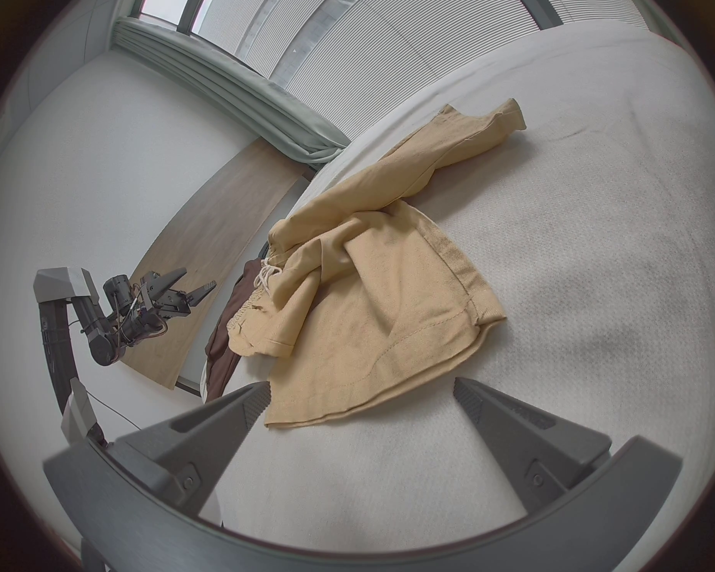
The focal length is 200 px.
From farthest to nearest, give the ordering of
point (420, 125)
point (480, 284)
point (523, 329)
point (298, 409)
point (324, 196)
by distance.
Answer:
point (420, 125) > point (324, 196) > point (298, 409) > point (480, 284) > point (523, 329)

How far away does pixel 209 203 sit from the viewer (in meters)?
0.824

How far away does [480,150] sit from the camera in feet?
0.421

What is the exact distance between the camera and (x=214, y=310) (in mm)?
793

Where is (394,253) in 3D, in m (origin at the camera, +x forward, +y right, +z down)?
(0.157, 0.029, -0.026)

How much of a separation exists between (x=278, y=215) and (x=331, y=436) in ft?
3.800

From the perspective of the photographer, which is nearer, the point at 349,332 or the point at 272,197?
the point at 349,332

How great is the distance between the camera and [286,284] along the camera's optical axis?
0.800ft

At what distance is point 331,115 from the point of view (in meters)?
0.973

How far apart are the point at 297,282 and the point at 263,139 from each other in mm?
1365

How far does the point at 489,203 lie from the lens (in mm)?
114

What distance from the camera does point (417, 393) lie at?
3.60 inches

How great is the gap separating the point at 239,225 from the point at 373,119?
960 millimetres

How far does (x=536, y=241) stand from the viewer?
7.9 centimetres

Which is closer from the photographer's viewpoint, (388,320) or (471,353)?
(471,353)

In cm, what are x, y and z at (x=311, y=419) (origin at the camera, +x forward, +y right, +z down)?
(13.2, -3.5, 10.0)

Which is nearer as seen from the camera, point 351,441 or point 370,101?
point 351,441

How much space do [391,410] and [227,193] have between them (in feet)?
3.946

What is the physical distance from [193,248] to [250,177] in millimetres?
516

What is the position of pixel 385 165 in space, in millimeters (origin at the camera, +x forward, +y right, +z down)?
(155, 24, -104)

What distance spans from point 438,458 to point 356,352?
0.290 feet

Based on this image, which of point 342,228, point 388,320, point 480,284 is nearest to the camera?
point 480,284

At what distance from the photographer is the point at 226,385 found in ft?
1.145
